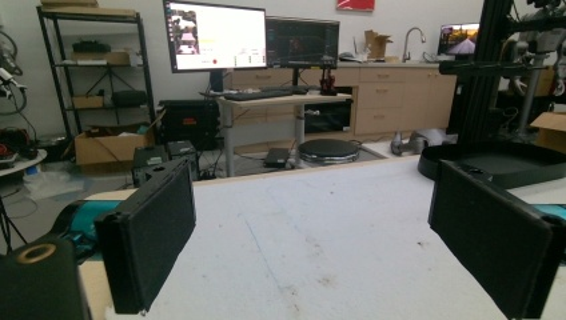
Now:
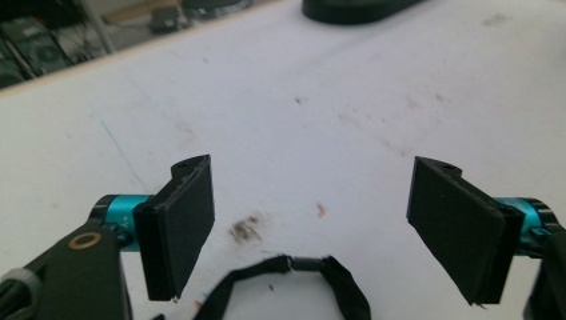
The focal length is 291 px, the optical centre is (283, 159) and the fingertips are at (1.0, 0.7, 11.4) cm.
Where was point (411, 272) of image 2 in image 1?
out of view
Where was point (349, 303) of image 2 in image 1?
out of view
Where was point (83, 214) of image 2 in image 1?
[224, 290]
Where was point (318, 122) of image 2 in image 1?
[443, 268]
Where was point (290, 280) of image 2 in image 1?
out of view
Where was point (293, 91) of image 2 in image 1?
[414, 234]
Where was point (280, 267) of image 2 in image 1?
out of view
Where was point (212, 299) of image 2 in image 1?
out of view
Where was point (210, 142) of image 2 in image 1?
[336, 259]
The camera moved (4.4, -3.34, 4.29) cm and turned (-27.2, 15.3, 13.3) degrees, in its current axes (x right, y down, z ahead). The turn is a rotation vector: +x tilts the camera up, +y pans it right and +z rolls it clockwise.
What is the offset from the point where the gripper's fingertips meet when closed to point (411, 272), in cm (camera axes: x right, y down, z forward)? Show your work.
Same point in image 1: out of view, so can't triangulate
Depth ≈ 17.7 cm
Right of the camera = (x − centre x) × depth / focal length = (411 − 283) × 17.7 / 291 = 7.8 cm
Down from the camera = (y − centre y) × depth / focal length = (272 − 159) × 17.7 / 291 = 6.9 cm
Offset = (right, down, depth) − fingertips = (7.8, 6.9, 17.7) − (1.0, 0.7, 11.4) = (6.8, 6.2, 6.3) cm
Would closing now pinch that exact spot? no
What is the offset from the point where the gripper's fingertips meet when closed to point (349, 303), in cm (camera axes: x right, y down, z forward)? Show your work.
Same point in image 1: out of view, so can't triangulate
Depth ≈ 16.4 cm
Right of the camera = (x − centre x) × depth / focal length = (349 − 283) × 16.4 / 291 = 3.7 cm
Down from the camera = (y − centre y) × depth / focal length = (303 − 159) × 16.4 / 291 = 8.1 cm
Offset = (right, down, depth) − fingertips = (3.7, 8.1, 16.4) − (1.0, 0.7, 11.4) = (2.7, 7.4, 5.0) cm
Would closing now pinch that exact spot? no
